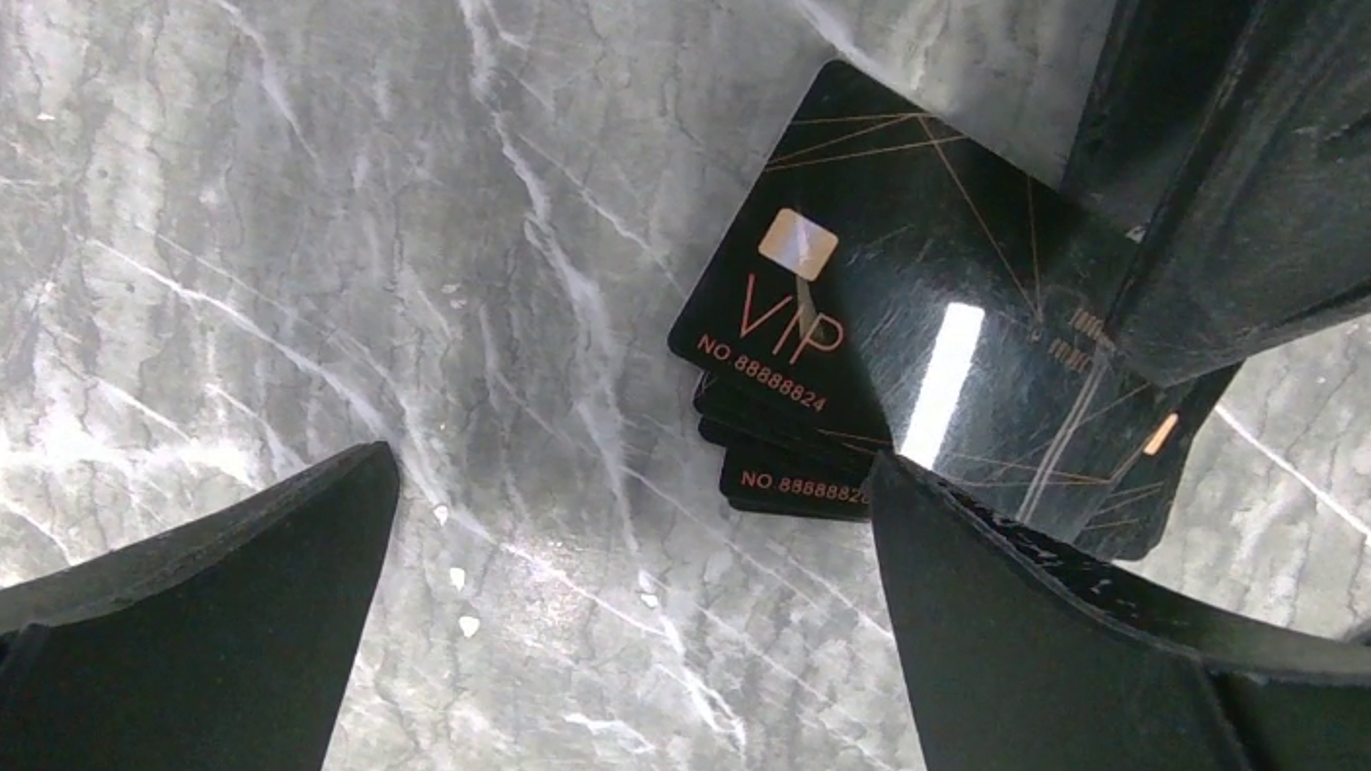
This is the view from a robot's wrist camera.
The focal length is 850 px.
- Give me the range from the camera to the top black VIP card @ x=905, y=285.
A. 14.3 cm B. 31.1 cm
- A
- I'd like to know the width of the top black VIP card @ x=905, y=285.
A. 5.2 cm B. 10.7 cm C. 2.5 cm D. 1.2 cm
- A
